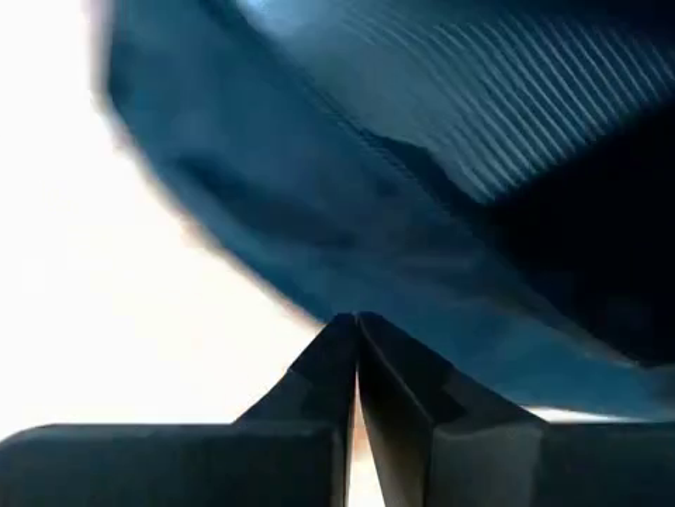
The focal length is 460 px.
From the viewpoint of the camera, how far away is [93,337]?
0.178m

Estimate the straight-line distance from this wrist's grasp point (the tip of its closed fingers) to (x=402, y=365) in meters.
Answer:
0.035

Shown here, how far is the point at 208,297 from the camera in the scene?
186 mm

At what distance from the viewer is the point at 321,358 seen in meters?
0.077

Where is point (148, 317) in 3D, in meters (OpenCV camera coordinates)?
(-0.077, 0.026, 0.182)

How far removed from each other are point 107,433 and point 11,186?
0.207m

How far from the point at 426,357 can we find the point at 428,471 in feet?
0.073

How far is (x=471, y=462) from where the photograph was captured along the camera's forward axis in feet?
0.159

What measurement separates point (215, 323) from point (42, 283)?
0.244 ft

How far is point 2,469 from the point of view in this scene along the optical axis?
3.3cm

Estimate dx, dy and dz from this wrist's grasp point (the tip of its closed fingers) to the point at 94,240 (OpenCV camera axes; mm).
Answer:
(-109, -26, 79)

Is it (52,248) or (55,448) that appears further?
(52,248)

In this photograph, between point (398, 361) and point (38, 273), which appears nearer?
point (398, 361)

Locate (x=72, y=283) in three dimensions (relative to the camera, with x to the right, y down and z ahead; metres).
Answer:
(-0.110, 0.013, 0.183)

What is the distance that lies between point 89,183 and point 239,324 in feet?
0.303

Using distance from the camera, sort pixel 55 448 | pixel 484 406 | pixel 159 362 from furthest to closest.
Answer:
1. pixel 159 362
2. pixel 484 406
3. pixel 55 448

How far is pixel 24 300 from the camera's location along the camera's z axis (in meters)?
0.180

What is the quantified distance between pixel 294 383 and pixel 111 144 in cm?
17.8

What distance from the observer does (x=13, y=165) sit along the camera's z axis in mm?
195

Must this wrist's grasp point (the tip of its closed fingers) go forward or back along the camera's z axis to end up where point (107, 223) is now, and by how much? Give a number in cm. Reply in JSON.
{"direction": "forward", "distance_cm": 8.2}

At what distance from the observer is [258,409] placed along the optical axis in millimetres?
62

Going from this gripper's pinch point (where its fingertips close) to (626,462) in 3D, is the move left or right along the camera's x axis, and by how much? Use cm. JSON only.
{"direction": "right", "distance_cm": 1.7}

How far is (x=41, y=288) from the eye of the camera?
182 millimetres

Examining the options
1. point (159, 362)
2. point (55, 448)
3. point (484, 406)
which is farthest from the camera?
point (159, 362)

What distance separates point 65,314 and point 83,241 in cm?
3.1

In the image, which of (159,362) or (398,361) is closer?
(398,361)

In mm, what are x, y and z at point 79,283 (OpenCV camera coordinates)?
(-107, 13, 184)
